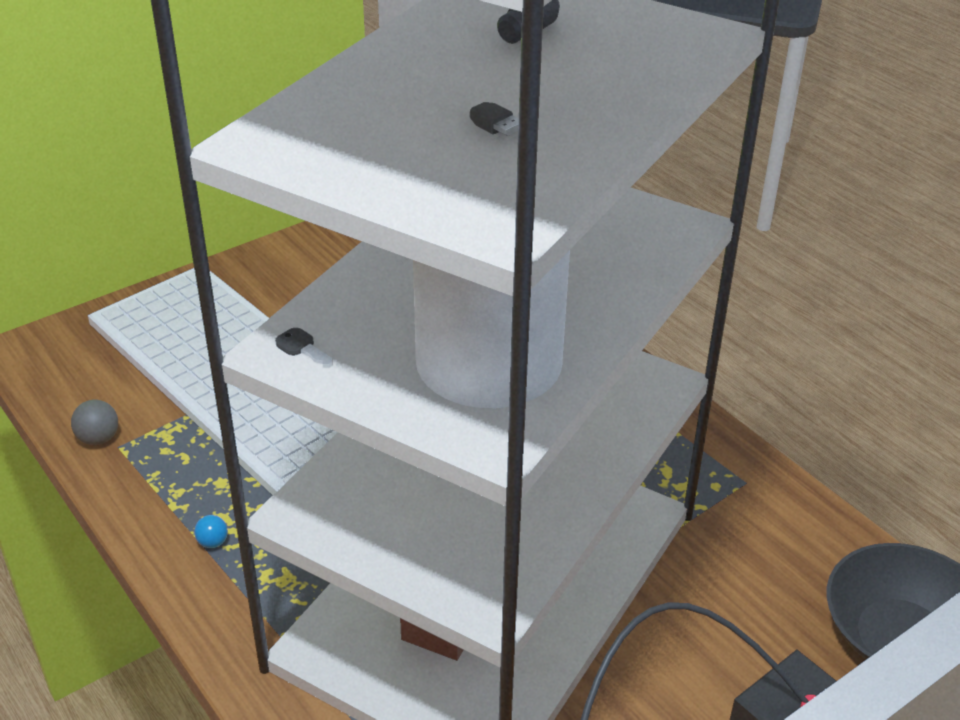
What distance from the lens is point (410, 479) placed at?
872 millimetres

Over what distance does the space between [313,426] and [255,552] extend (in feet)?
0.449

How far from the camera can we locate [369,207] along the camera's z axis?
2.041 feet

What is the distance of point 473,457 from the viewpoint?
0.688 metres

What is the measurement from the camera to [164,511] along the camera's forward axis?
105.7 cm

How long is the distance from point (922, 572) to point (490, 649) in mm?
405

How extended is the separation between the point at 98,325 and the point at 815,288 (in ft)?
5.383

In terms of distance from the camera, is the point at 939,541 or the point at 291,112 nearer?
the point at 291,112

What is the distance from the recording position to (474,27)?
0.779 m

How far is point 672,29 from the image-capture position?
780mm

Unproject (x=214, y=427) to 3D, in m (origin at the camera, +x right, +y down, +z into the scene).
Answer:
(-0.233, 0.059, 1.115)

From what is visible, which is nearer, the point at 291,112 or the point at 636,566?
the point at 291,112

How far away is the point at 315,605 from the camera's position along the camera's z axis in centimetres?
96.4

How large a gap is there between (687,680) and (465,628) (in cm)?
23.7

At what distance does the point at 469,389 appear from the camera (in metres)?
0.712

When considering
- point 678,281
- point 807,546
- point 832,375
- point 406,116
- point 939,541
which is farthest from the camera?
point 832,375

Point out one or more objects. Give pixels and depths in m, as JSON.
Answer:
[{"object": "key", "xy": [300, 345], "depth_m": 0.755}, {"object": "ball", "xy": [211, 531], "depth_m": 1.009}]

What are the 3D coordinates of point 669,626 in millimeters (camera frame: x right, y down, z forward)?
(144, 203, 970)
